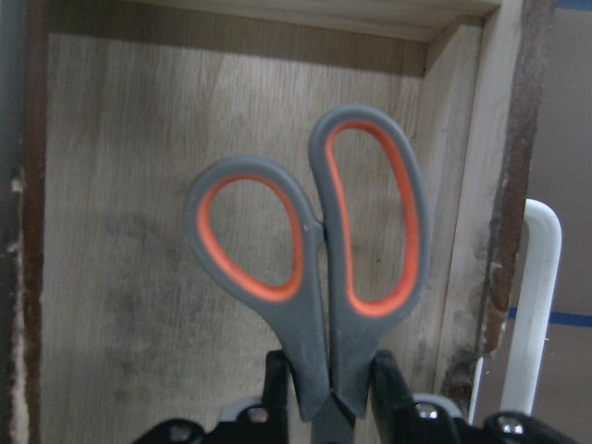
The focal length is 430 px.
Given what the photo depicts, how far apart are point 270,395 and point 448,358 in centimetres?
8.3

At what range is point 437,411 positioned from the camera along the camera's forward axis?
0.113 meters

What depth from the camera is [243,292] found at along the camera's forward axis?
5.58 inches

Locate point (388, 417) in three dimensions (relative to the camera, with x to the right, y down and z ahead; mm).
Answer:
(26, 55, 122)

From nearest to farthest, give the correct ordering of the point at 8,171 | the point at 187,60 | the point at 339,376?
the point at 8,171 → the point at 339,376 → the point at 187,60

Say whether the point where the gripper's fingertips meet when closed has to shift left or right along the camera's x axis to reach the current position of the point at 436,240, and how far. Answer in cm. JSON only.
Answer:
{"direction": "right", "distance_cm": 4.6}

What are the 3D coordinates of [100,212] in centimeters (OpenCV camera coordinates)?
(-9.4, -0.5, 20.4)

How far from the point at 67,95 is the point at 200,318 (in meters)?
0.122

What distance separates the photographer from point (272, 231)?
210mm

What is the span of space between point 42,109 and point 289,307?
97mm

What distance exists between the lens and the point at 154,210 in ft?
0.675

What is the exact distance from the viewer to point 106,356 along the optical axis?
212 mm

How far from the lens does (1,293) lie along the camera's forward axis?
0.124 m

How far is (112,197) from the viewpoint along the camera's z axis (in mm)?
204

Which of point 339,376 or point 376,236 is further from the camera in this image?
point 376,236

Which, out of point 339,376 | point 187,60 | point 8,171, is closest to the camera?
point 8,171

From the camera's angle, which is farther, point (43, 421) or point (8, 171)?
point (43, 421)

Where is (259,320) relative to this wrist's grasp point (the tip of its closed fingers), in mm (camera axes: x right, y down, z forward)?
(-31, -9, 54)

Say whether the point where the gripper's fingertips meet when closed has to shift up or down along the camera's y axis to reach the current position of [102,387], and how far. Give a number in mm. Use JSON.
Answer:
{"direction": "down", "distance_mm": 24}

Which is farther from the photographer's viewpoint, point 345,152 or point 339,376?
point 345,152

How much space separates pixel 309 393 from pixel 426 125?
5.05 inches

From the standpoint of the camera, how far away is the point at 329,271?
14.3 cm

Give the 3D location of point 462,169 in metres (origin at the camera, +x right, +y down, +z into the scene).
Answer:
(0.067, -0.022, 0.172)

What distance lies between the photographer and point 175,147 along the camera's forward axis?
203mm

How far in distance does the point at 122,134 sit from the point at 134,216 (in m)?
0.039

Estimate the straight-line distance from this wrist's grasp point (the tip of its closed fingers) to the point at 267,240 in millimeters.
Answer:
75

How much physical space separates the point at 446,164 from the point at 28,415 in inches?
6.85
